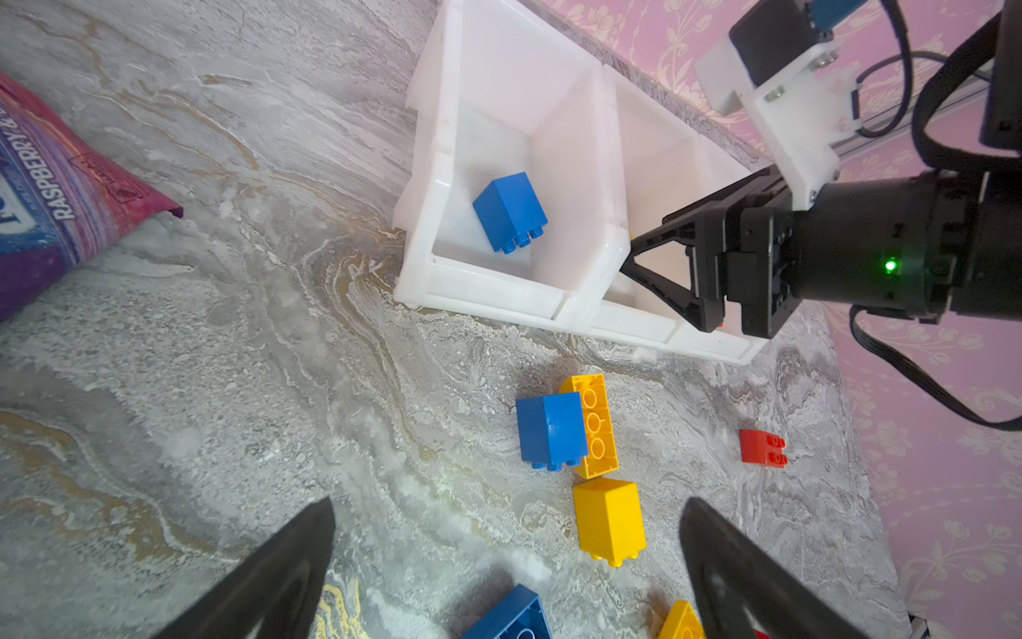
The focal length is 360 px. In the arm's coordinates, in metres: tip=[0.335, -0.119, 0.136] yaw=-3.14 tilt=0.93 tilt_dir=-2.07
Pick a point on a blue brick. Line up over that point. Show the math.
Blue brick: at (516, 617)
Going straight down, the gripper lands at: (383, 477)
Error right in the picture: about 0.071 m
Error up in the picture: about -0.067 m
Picture right, in the arm's axes = (cos(yaw), sin(yaw)) = (cos(-3.14), sin(-3.14)) = (-1.000, -0.002)
Picture up, in the arm's axes = (-sin(yaw), cos(yaw)) = (0.002, -1.000)
Move = error right * picture right + error up * picture up = 0.071 * (-1.000, -0.002) + (-0.067) * (0.002, -1.000) = (-0.071, 0.067) m
New position = tip + move = (0.335, -0.119) + (-0.071, 0.067) = (0.264, -0.052) m
Length of the move = sqrt((-0.071)^2 + 0.067^2) = 0.098 m
Lined up before the move (within 0.02 m)? 0.098 >= 0.02, so no
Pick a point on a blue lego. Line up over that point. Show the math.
Blue lego: at (509, 209)
Going straight down, the gripper lands at: (383, 477)
Error right in the picture: about 0.057 m
Error up in the picture: about 0.156 m
Picture right, in the arm's axes = (cos(yaw), sin(yaw)) = (cos(-3.14), sin(-3.14)) = (-1.000, -0.002)
Picture up, in the arm's axes = (-sin(yaw), cos(yaw)) = (0.002, -1.000)
Move = error right * picture right + error up * picture up = 0.057 * (-1.000, -0.002) + 0.156 * (0.002, -1.000) = (-0.057, -0.156) m
New position = tip + move = (0.335, -0.119) + (-0.057, -0.156) = (0.278, -0.275) m
Length of the move = sqrt((-0.057)^2 + (-0.156)^2) = 0.166 m
Lined up before the move (within 0.02 m)? 0.166 >= 0.02, so no
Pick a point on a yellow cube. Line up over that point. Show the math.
Yellow cube: at (608, 513)
Going straight down, the gripper lands at: (383, 477)
Error right in the picture: about 0.136 m
Error up in the picture: about -0.024 m
Picture right, in the arm's axes = (cos(yaw), sin(yaw)) = (cos(-3.14), sin(-3.14)) = (-1.000, -0.002)
Picture up, in the arm's axes = (-sin(yaw), cos(yaw)) = (0.002, -1.000)
Move = error right * picture right + error up * picture up = 0.136 * (-1.000, -0.002) + (-0.024) * (0.002, -1.000) = (-0.136, 0.024) m
New position = tip + move = (0.335, -0.119) + (-0.136, 0.024) = (0.199, -0.095) m
Length of the move = sqrt((-0.136)^2 + 0.024^2) = 0.138 m
Lined up before the move (within 0.02 m)? 0.138 >= 0.02, so no
